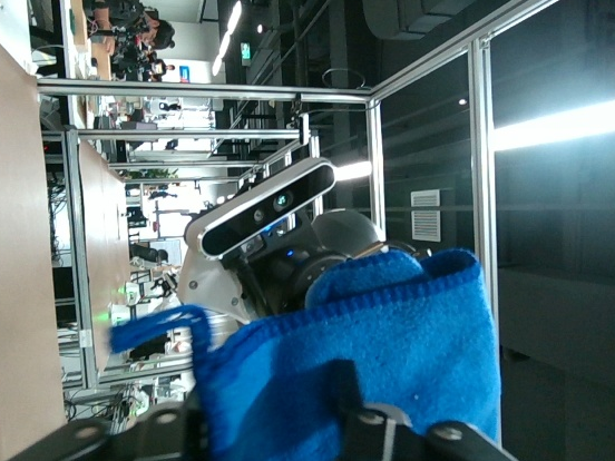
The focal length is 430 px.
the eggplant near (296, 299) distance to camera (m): not found
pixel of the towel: (393, 332)
